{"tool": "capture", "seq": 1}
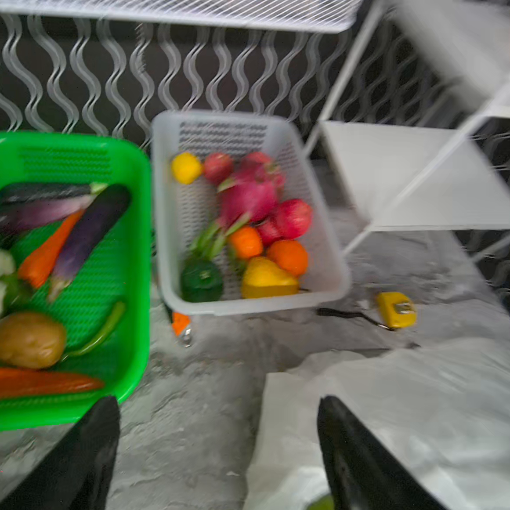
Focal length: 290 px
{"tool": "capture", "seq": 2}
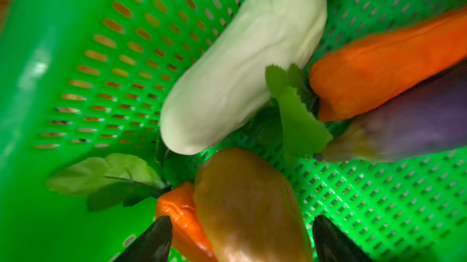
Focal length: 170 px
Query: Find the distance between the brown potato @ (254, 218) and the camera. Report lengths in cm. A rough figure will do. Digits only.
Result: 9
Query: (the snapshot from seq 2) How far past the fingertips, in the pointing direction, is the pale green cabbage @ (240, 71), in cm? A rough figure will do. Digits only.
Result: 3
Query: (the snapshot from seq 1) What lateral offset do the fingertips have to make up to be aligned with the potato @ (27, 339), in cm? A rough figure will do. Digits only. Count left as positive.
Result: +23
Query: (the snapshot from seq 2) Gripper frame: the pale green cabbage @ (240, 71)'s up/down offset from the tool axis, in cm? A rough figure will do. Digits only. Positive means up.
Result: +7
